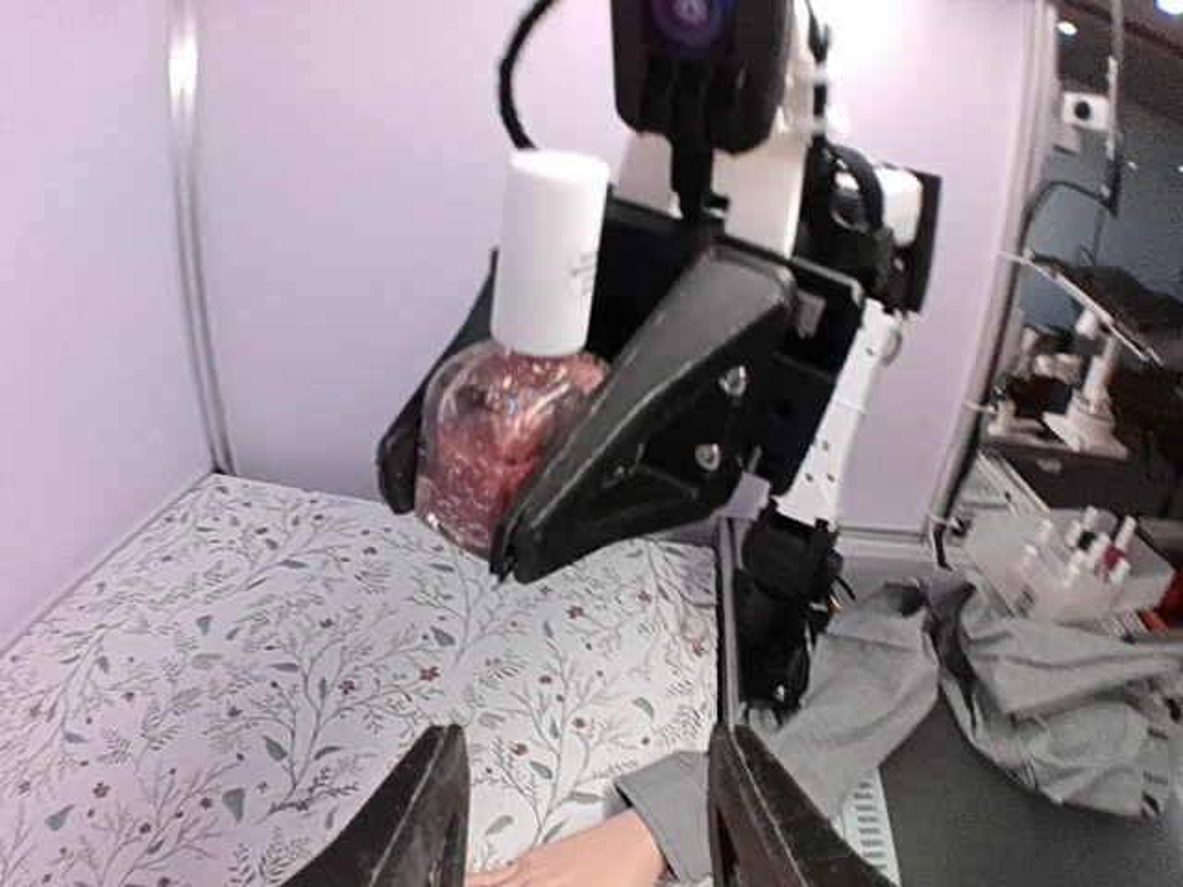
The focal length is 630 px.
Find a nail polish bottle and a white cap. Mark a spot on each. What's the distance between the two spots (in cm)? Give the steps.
Nail polish bottle: at (511, 392), depth ≈ 10.1 cm
White cap: at (557, 193), depth ≈ 8.7 cm
Difference across the image ≈ 3.0 cm
Depth difference = 10.1 - 8.7 = 1.4 cm
Straight-line distance = sqrt(difference across the image^2 + depth difference^2) = sqrt(3.0^2 + 1.4^2) = 3.3 cm
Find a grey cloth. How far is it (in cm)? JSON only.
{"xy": [1058, 703], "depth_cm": 41.5}
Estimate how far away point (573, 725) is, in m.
0.484
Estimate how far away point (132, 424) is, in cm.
66.9
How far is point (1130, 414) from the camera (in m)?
2.199
